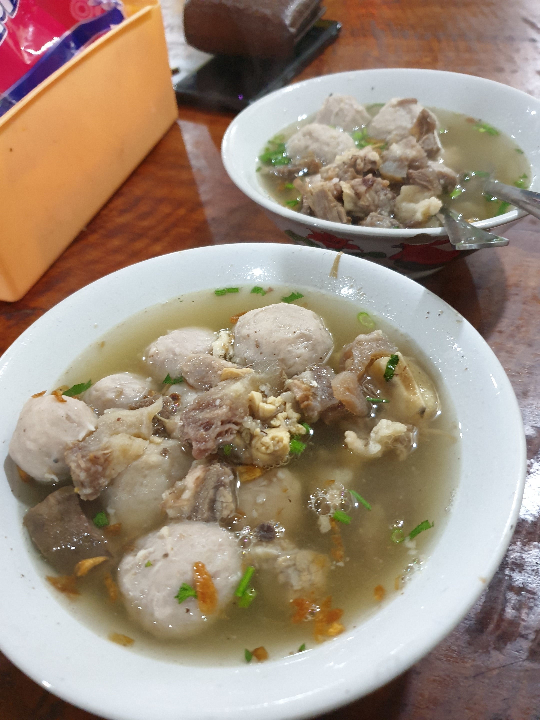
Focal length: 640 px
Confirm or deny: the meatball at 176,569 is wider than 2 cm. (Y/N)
Y
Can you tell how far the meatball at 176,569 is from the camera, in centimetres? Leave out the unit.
19.3
